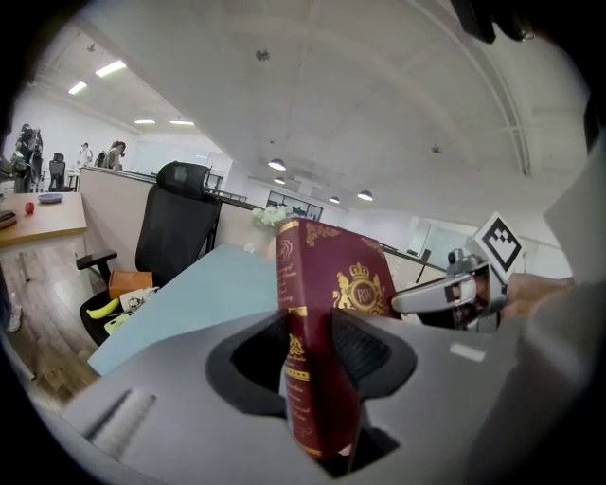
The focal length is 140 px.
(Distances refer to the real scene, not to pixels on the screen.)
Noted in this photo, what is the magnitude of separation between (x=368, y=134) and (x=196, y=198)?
3584 millimetres

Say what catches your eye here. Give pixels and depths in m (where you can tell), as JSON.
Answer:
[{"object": "black office chair", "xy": [175, 223], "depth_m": 0.576}, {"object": "book", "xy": [330, 312]}]

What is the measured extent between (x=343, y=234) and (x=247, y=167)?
254.67 inches

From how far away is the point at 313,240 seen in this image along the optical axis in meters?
0.134

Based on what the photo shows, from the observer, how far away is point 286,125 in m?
3.089

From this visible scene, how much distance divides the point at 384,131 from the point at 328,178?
10.501ft

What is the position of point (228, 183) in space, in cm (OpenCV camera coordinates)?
(-271.1, -201.2, 463.8)

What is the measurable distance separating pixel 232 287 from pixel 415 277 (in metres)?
1.536

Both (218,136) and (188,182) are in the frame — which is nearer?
(188,182)

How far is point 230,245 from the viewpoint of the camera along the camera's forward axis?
776 mm

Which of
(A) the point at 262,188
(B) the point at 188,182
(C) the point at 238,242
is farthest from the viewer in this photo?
(A) the point at 262,188

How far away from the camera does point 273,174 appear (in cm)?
621.2

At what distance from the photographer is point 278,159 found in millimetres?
3621

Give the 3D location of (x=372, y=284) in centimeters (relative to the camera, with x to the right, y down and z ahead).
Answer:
(7.7, 5.2, 14.5)

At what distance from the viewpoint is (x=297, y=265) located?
121 millimetres

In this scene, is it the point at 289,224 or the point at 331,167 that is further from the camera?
the point at 331,167

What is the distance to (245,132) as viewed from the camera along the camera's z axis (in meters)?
3.207

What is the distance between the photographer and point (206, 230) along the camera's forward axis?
0.605 m
